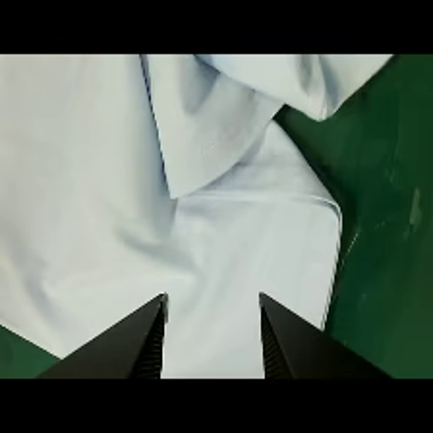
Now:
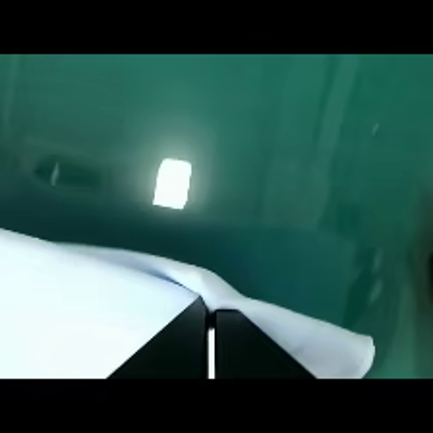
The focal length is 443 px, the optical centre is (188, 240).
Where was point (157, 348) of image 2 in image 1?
on the gripper
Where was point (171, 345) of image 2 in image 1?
on the gripper
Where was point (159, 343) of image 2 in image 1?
on the gripper
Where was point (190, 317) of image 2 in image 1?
on the gripper
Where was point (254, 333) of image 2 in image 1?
on the gripper
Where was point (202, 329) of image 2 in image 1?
on the gripper
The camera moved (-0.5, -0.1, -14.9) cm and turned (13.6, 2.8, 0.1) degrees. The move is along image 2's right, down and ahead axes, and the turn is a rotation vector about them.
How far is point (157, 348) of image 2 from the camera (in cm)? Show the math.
In image 1: it moves with the camera, so can't triangulate
Depth by eye ≈ 11.8 cm
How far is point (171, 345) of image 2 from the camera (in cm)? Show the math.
In image 1: it moves with the camera, so can't triangulate
Depth by eye ≈ 12.1 cm
